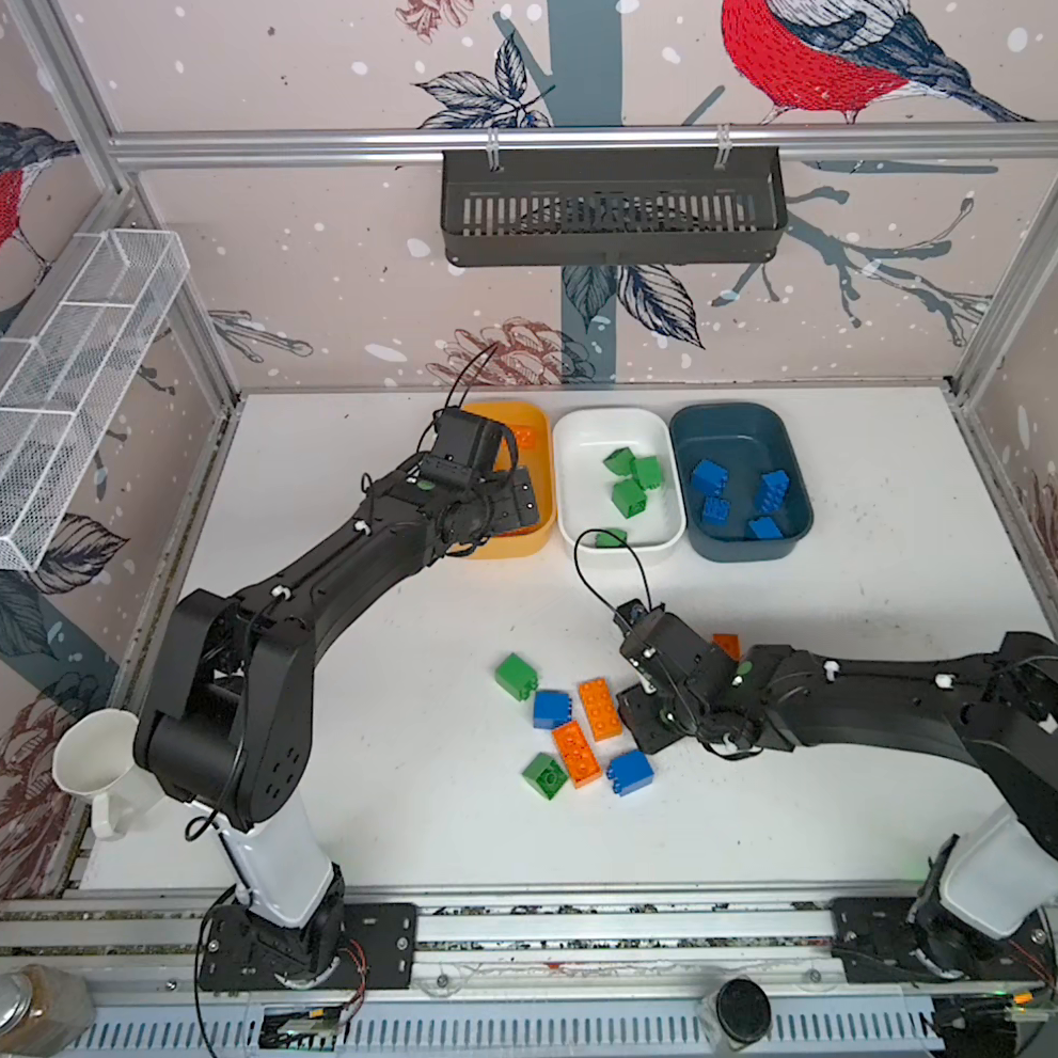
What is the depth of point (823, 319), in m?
1.191
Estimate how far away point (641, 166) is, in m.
0.950
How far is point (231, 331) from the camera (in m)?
1.191
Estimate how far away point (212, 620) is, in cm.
48.4
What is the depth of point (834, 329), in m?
1.207
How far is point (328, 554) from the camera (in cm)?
56.3
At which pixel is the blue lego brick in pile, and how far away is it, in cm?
(547, 703), 89.5 cm
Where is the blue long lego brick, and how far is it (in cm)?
(773, 486), 103.4 cm
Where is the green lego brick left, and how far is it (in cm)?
(519, 679), 90.2 cm
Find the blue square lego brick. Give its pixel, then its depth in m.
(710, 478), 1.087 m
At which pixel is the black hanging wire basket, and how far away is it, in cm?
(498, 217), 95.6 cm
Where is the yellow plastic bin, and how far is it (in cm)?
(530, 414), 112.8 cm
